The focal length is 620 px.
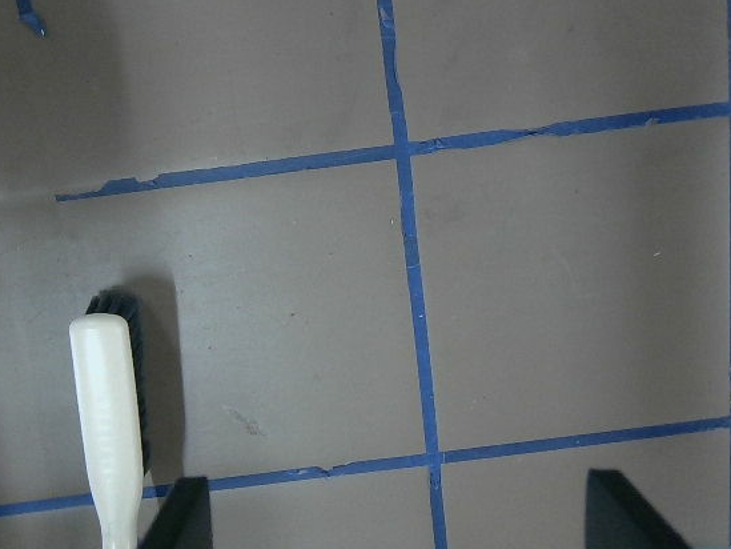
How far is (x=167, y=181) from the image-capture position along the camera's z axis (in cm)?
43.7

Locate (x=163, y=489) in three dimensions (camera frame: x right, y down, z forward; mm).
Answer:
(-160, 170, 488)

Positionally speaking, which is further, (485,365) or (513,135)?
(485,365)

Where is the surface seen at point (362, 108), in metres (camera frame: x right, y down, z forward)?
(-0.002, -0.116, 0.431)

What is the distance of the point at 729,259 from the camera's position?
0.463m

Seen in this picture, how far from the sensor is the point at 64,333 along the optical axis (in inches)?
18.03

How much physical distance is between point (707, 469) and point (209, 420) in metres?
0.394

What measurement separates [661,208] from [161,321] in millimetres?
375

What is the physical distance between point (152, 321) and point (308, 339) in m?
0.117

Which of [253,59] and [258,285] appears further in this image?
[258,285]

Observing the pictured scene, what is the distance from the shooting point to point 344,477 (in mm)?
491

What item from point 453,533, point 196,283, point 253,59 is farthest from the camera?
point 453,533

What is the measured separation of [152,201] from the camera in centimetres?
44.0

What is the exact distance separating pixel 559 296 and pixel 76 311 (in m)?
0.359

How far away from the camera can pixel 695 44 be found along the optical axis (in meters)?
0.430

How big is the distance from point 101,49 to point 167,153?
8.1 cm

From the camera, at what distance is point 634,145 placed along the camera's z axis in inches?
17.46

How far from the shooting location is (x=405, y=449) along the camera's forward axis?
48.7cm

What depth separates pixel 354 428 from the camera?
1.580 feet

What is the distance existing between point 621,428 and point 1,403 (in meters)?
0.478

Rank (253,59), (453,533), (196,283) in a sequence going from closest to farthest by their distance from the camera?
(253,59) → (196,283) → (453,533)

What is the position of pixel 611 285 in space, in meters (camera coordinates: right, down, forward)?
(0.182, 0.008, 0.465)
